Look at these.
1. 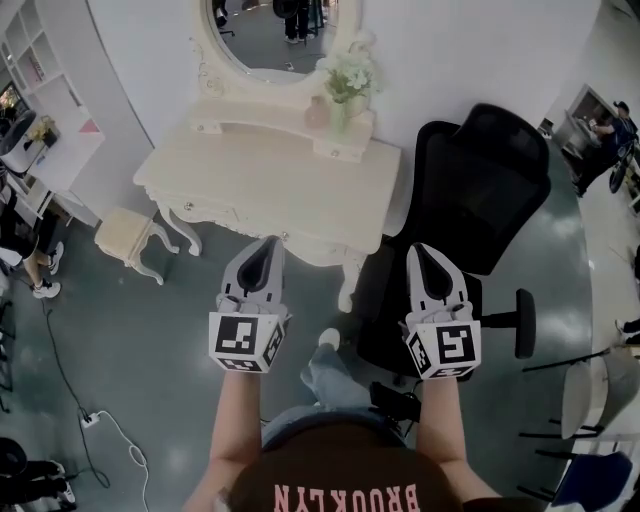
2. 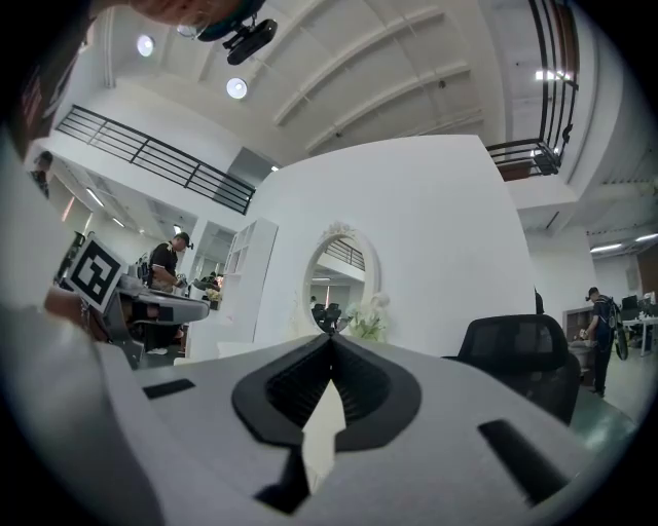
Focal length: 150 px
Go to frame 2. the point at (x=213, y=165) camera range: 3.06 meters
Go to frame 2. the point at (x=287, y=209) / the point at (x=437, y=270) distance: 1.66 meters
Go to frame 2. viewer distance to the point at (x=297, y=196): 1.67 meters
